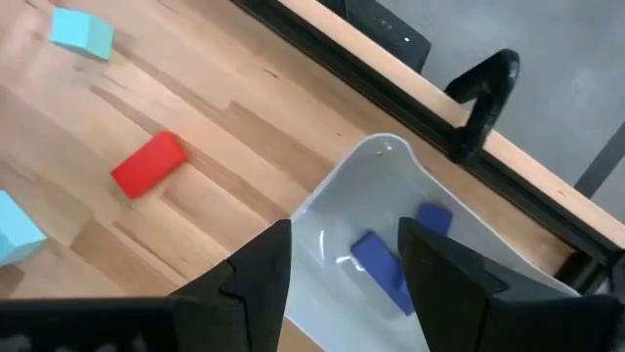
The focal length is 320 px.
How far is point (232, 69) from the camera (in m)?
0.290
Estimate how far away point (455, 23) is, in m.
1.117
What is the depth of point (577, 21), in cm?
110.1
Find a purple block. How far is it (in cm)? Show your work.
Location: (435, 216)
Edges: (417, 213), (450, 224)
Size in the image = sqrt((450 - 417)^2 + (224 - 213)^2) = 35 px
Physical size ≈ 2.9 cm
Depth = focal length * physical size / size in the image = 320 * 2.9 / 35 = 26.5 cm
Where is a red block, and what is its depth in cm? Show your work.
Location: (144, 169)
Edges: (120, 187), (177, 142)
Size in the image = sqrt((177 - 120)^2 + (187 - 142)^2) = 73 px
Physical size ≈ 6.4 cm
Depth = focal length * physical size / size in the image = 320 * 6.4 / 73 = 28.1 cm
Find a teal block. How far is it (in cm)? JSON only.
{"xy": [83, 33], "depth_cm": 26.0}
